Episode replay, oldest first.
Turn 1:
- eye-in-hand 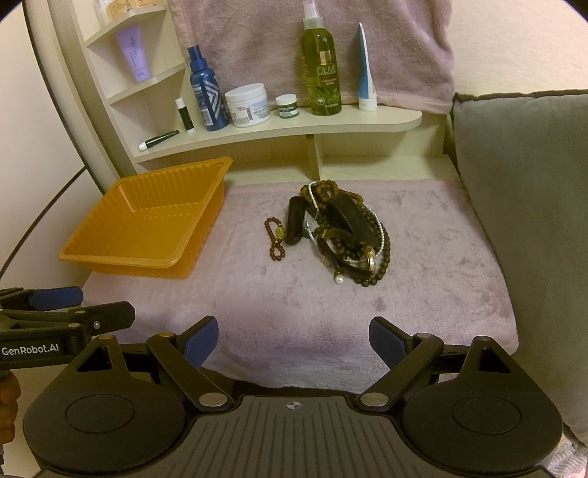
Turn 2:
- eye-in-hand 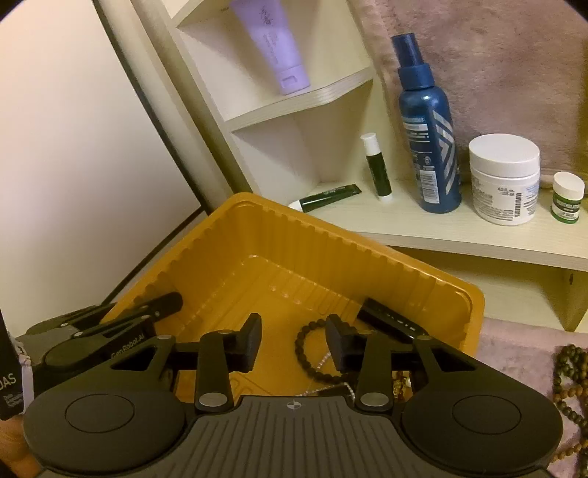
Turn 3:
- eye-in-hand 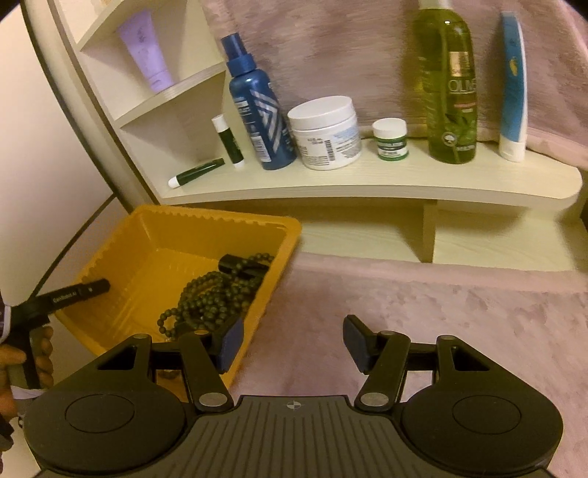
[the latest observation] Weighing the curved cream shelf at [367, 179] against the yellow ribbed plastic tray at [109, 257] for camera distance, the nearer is the curved cream shelf.
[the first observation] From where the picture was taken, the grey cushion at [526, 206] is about 0.216 meters away.
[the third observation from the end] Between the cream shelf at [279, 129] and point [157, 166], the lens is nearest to the cream shelf at [279, 129].
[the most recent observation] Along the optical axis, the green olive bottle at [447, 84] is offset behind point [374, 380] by 0.105 meters.
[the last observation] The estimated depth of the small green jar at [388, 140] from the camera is 0.235 meters.
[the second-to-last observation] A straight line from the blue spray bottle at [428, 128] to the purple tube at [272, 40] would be 0.157 meters long.
